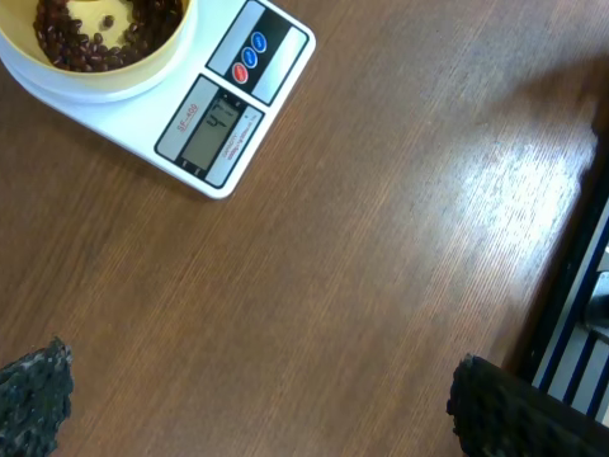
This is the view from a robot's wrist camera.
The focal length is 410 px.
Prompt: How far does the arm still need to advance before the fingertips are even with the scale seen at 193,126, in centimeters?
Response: 22.8 cm

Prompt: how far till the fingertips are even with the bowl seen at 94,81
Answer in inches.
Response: 7.4 in

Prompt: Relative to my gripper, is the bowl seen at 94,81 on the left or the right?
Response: left

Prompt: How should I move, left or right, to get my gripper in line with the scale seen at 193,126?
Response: left

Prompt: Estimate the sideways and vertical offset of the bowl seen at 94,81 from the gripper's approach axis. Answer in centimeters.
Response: 10.4 cm to the left / 4.4 cm up

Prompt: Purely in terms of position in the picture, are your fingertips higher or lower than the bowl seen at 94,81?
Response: lower

